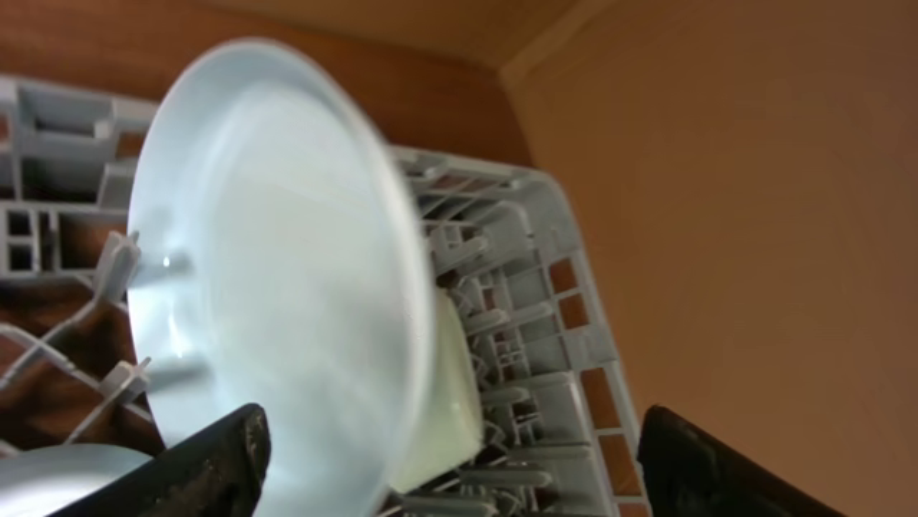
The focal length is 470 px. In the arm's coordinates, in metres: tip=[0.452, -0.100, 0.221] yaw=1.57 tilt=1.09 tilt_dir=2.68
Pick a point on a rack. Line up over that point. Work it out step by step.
Rack: at (531, 287)
Where the gripper would land: (184, 472)
Gap right in the image ≈ 0.236 m
Gap up in the image ≈ 0.162 m
Image right, in the arm's axes = (cos(yaw), sin(yaw)) = (cos(1.57), sin(1.57)) = (0.001, 1.000)
Image up, in the arm's axes = (-sin(yaw), cos(yaw)) = (-1.000, 0.001)
Move = gap right × image right + gap up × image up = 0.236 × (0.001, 1.000) + 0.162 × (-1.000, 0.001) = (-0.162, 0.236) m
Goal = tip + move = (0.452, -0.100) + (-0.162, 0.236) = (0.290, 0.136) m
Length of the move = √((-0.162)² + 0.236²) = 0.286 m
Lined up before the move (within 0.02 m)? 0.286 ≥ 0.02, so no
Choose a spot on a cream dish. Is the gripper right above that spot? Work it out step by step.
Cream dish: at (446, 402)
Where the gripper would land: (184, 472)
Gap right in the image ≈ 0.093 m
Gap up in the image ≈ 0.034 m
Image right, in the arm's axes = (cos(yaw), sin(yaw)) = (cos(1.57), sin(1.57)) = (0.001, 1.000)
Image up, in the arm's axes = (-sin(yaw), cos(yaw)) = (-1.000, 0.001)
Move = gap right × image right + gap up × image up = 0.093 × (0.001, 1.000) + 0.034 × (-1.000, 0.001) = (-0.034, 0.093) m
Goal = tip + move = (0.452, -0.100) + (-0.034, 0.093) = (0.418, -0.007) m
Length of the move = √((-0.034)² + 0.093²) = 0.099 m
Lined up (within 0.02 m)? 0.099 ≥ 0.02, so no
